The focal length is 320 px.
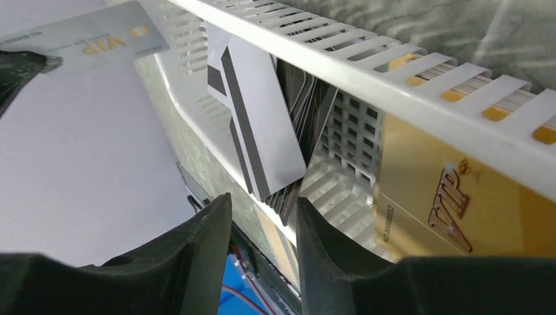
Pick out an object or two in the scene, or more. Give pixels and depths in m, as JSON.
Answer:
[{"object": "gold card", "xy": [458, 199], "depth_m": 0.095}, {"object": "leaning grey-striped card", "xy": [258, 118], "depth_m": 0.157}]

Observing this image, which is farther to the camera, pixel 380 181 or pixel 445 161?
pixel 380 181

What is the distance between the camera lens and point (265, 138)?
0.503 feet

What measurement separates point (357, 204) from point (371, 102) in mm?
105

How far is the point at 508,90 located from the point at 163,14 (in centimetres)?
21.9

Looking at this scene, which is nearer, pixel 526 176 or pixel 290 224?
pixel 526 176

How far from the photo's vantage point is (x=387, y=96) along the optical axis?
0.07 m

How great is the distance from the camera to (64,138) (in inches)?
25.69

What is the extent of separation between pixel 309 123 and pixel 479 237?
0.07 metres

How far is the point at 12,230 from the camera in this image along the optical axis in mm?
651

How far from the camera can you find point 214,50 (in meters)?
0.20

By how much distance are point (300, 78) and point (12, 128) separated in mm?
699

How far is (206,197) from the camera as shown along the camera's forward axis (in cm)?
64.6

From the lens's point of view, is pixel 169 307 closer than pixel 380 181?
Yes

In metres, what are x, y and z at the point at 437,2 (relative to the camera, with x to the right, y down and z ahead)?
(0.045, -0.044, 0.091)

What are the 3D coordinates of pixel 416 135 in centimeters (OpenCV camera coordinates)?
(4.2, -0.7, 9.8)

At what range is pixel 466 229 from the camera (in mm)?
97

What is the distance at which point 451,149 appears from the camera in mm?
89
